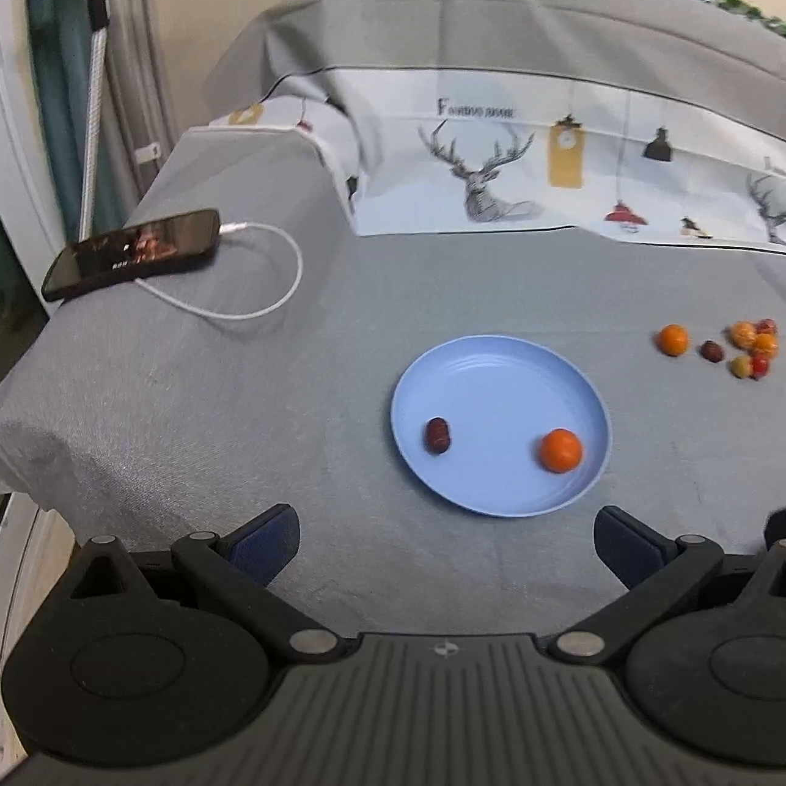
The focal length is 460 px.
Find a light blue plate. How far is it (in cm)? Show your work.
Location: (499, 371)
Endpoints: (391, 427), (609, 427)
Span in pixels = 609 - 391 = 218 px
Physical span: about 19.5 cm
Depth = focal length * physical span / span in pixels = 460 * 19.5 / 218 = 41.1 cm
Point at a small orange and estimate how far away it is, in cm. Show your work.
Location: (560, 450)
Endpoints: (560, 428), (560, 473)
Span in pixels = 473 - 428 = 45 px
Physical span: about 3.8 cm
Depth = focal length * physical span / span in pixels = 460 * 3.8 / 45 = 38.8 cm
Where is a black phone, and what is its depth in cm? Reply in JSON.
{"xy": [132, 253], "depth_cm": 27.8}
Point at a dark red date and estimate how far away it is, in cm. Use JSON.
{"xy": [438, 436], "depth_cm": 37.9}
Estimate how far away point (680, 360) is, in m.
0.487
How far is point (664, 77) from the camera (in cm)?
54.8
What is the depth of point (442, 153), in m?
0.638
